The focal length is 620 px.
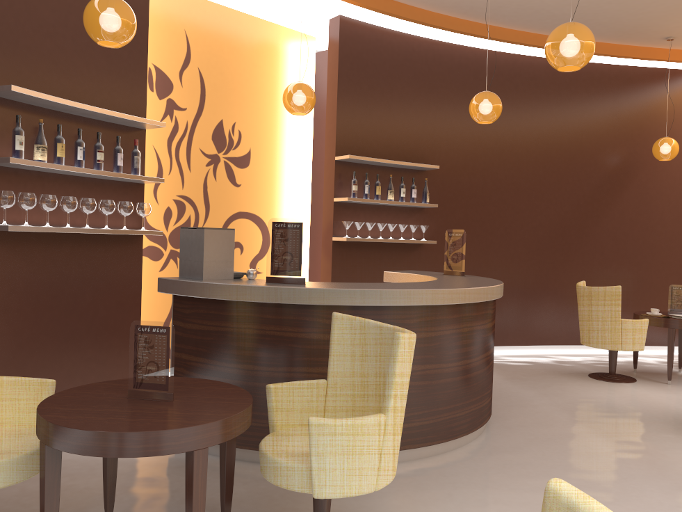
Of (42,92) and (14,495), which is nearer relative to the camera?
(14,495)

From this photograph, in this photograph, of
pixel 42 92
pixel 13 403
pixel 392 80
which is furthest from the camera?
pixel 392 80

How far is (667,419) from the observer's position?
16.6 ft

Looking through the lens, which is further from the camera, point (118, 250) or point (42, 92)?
point (118, 250)

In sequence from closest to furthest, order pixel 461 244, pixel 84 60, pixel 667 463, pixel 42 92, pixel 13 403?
pixel 13 403
pixel 667 463
pixel 42 92
pixel 84 60
pixel 461 244

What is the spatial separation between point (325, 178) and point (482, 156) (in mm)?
2138

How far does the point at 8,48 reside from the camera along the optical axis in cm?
406

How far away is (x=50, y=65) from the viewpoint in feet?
14.3

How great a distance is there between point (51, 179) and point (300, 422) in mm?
2663

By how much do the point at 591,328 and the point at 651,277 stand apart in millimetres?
2385

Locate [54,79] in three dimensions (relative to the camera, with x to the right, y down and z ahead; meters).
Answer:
(-2.03, -1.25, 4.38)

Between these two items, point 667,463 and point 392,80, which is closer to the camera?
point 667,463

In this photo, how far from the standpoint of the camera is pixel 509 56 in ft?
25.3

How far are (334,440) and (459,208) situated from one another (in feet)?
17.9

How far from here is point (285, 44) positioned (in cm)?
706

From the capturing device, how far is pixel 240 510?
314 cm

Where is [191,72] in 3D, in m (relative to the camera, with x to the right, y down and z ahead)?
(-1.51, -1.85, 6.24)

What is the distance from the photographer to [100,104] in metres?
4.73

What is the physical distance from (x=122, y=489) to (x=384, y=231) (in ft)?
14.3

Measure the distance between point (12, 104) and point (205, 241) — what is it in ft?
5.24

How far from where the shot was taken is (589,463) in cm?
397

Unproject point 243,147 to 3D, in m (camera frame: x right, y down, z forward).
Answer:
(-1.06, -1.19, 6.72)

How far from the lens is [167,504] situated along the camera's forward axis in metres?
3.19
